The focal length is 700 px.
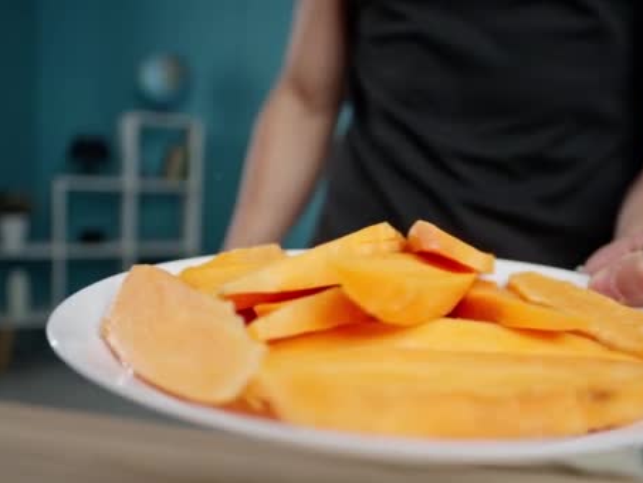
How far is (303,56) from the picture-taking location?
35.6 inches

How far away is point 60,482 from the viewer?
1.03 feet

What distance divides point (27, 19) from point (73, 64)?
22 cm

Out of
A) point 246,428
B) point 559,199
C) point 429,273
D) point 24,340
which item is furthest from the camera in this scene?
point 24,340

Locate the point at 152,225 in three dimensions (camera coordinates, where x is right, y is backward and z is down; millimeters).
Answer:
(-678, -2855, -66)

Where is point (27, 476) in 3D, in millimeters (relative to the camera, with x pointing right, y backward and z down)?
(-131, -320, 105)

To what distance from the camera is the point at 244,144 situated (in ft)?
8.83

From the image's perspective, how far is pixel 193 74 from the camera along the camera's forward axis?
2713 mm

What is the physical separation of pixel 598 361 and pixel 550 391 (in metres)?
0.04

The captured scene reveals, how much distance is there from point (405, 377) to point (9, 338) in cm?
248

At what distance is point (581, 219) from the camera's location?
71 cm

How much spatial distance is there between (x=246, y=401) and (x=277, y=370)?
0.01 meters

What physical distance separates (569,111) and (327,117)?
34 cm

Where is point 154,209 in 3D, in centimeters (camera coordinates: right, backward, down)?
(-67, -284, -13)

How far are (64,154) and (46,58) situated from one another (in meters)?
0.38

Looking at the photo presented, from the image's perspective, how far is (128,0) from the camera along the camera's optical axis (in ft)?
8.97

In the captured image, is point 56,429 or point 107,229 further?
point 107,229

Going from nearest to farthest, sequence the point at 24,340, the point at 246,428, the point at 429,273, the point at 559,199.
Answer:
1. the point at 246,428
2. the point at 429,273
3. the point at 559,199
4. the point at 24,340

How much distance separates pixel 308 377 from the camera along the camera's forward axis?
23cm

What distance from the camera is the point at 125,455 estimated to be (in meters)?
0.34

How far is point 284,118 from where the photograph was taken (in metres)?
0.91

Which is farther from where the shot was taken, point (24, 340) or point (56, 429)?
point (24, 340)
